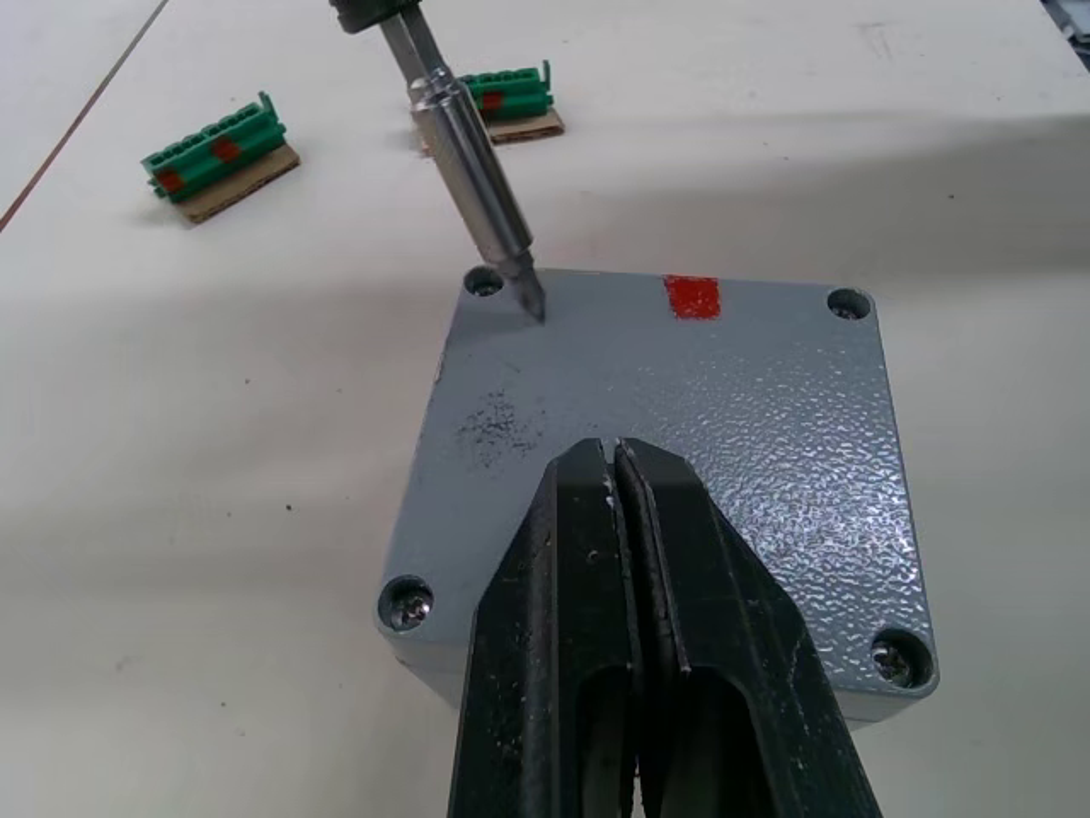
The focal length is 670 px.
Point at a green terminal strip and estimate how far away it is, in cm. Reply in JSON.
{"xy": [225, 145], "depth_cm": 22.6}
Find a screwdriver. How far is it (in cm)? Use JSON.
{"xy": [445, 111], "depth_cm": 10.2}
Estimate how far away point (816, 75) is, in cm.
26.2
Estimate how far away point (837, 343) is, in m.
0.12
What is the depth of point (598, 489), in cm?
8.3
